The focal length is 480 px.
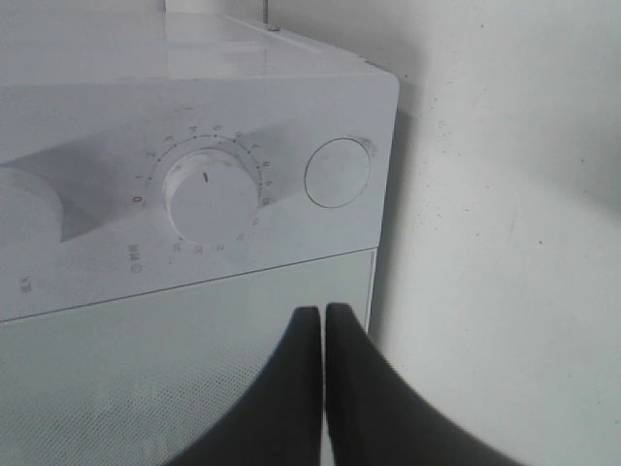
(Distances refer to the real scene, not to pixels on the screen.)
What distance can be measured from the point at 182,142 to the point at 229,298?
0.08m

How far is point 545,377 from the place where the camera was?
0.605 feet

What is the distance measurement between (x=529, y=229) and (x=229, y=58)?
154 mm

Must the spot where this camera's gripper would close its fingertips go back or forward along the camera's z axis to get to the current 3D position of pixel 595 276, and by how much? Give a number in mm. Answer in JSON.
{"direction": "forward", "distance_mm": 43}

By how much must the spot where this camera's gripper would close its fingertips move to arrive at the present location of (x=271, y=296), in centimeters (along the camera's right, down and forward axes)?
(-2.0, 1.1, 12.8)

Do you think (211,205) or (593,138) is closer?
(593,138)

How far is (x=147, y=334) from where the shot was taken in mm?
232

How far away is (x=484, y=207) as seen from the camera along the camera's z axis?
0.21 metres

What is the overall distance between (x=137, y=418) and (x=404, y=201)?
0.18 metres

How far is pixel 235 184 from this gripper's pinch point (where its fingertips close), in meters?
0.09

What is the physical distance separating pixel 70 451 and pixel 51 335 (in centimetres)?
7.2

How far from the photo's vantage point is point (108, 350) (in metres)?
0.23

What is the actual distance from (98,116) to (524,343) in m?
0.18

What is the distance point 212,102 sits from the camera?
0.19 meters

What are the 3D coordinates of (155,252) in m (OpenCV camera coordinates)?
(-0.068, 0.017, 0.213)

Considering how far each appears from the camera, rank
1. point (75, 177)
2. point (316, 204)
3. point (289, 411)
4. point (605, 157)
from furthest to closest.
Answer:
point (316, 204) > point (75, 177) > point (605, 157) > point (289, 411)

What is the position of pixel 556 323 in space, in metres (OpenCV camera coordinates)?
(0.089, 0.040, 0.178)

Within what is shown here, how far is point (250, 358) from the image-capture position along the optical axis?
0.26 meters

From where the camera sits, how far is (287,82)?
0.20m

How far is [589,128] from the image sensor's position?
163mm

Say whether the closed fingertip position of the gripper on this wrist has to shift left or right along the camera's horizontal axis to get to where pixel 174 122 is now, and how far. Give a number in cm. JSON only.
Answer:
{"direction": "left", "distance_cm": 5.4}

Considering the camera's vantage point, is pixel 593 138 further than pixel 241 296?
No

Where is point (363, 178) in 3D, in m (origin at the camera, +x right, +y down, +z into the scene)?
(0.026, -0.018, 0.236)

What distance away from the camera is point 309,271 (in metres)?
0.25

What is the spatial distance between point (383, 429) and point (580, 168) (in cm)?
13.5

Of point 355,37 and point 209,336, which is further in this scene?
point 355,37

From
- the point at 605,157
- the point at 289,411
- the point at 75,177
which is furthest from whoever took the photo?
the point at 75,177
